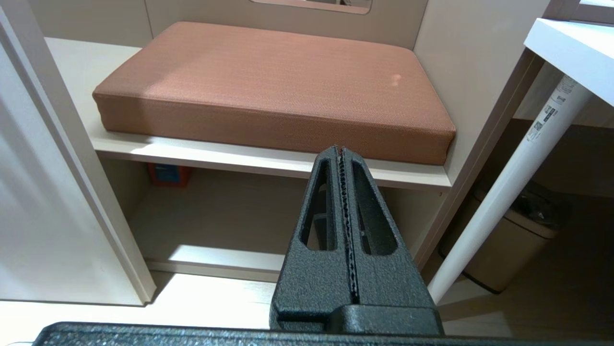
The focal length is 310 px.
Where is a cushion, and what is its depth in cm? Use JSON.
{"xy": [273, 86], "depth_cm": 61.5}
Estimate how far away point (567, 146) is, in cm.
118.8
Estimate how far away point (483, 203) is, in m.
0.53
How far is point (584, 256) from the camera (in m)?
1.03
